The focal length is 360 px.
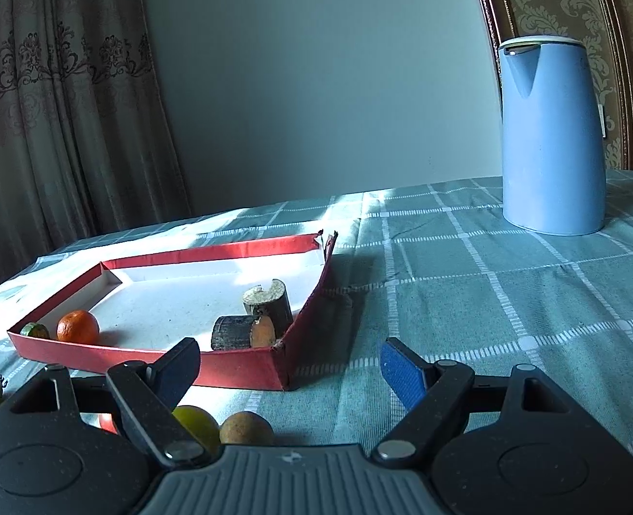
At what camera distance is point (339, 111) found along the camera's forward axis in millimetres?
1092

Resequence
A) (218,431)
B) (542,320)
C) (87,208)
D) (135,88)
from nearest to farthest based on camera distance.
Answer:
(218,431) → (542,320) → (87,208) → (135,88)

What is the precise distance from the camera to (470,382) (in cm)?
8.5

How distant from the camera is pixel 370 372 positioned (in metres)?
0.22

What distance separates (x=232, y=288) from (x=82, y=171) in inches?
39.22

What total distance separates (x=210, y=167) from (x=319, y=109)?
1.664 feet

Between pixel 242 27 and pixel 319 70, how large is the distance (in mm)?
343

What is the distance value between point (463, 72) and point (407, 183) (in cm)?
39.5

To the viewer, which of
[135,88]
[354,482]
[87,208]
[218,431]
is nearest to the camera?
[354,482]

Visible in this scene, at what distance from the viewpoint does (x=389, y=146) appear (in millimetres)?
1080

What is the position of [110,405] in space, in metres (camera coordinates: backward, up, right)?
(-0.083, -0.042, -0.057)

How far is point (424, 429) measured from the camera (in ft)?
0.21

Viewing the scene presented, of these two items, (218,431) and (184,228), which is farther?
(184,228)

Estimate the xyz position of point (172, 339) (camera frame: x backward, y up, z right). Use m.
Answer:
(-0.295, -0.072, -0.126)

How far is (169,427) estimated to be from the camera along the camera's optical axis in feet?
0.20

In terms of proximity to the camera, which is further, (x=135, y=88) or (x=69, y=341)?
(x=135, y=88)

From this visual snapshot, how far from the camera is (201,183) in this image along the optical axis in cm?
139.4

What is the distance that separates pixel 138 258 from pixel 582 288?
49.1 cm

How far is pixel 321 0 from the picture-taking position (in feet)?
3.14

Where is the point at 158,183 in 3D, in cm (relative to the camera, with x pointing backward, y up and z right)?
(-134.3, 29.8, -63.1)

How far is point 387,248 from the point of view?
0.40 meters

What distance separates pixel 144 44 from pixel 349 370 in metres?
1.55
